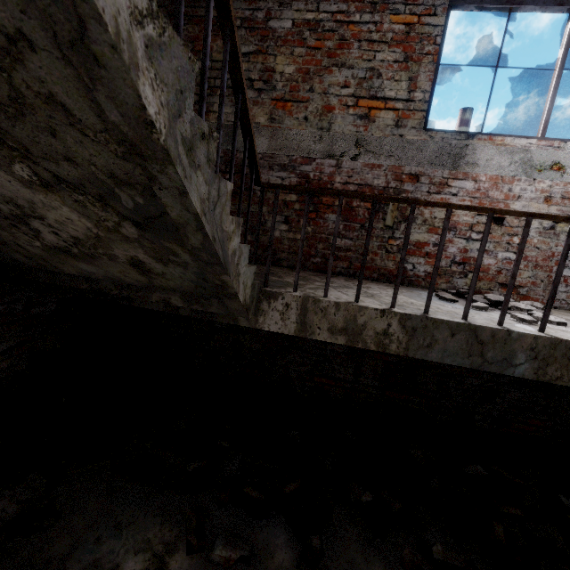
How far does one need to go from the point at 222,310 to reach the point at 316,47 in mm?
3295

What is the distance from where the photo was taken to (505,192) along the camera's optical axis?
127 inches

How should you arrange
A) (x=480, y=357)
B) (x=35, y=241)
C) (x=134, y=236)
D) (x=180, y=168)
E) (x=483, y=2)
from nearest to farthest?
(x=180, y=168) < (x=134, y=236) < (x=35, y=241) < (x=480, y=357) < (x=483, y=2)

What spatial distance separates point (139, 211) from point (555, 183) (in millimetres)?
4146

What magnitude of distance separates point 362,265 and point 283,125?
2351 millimetres

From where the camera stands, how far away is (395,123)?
3.29 m

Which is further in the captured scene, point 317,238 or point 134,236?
point 317,238

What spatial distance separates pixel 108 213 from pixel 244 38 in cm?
338

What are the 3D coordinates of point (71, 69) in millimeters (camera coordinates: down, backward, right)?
(-553, -729, -546)

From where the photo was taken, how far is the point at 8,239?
6.06 ft

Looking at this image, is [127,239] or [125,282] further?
[125,282]

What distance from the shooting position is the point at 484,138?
3174 millimetres

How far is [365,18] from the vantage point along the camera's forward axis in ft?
10.4

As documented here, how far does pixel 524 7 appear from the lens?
10.0 feet

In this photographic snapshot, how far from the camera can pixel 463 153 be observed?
10.6 ft

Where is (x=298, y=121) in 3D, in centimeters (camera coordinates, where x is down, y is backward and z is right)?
(-198, -346, 17)

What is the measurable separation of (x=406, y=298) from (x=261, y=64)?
3218mm

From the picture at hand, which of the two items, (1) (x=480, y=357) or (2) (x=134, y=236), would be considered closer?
(2) (x=134, y=236)

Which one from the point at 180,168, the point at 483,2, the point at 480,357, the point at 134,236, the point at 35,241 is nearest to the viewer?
the point at 180,168

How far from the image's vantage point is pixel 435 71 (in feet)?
10.7

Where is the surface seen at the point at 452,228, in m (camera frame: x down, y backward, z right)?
(-0.67, -3.37, 1.98)

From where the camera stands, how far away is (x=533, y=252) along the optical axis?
327cm

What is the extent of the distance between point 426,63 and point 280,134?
1.76m
